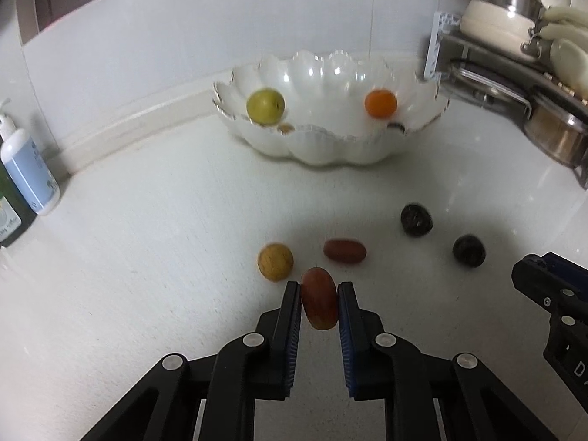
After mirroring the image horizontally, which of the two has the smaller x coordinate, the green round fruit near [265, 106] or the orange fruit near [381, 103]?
the orange fruit
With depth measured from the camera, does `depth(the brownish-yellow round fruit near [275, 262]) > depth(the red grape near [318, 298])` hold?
yes
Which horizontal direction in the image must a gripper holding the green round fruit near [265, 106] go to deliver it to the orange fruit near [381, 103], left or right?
right
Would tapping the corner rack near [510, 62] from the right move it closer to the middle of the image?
yes
